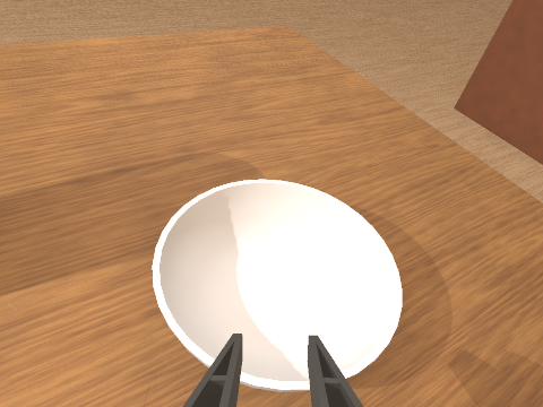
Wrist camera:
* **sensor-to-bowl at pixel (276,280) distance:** 20.2 cm.
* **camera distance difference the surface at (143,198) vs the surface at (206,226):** 3.2 cm.
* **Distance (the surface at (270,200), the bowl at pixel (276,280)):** 4.7 cm.
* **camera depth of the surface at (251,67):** 39.5 cm.
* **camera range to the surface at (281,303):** 19.3 cm.
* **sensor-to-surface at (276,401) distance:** 16.2 cm.
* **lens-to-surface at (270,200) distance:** 22.0 cm.
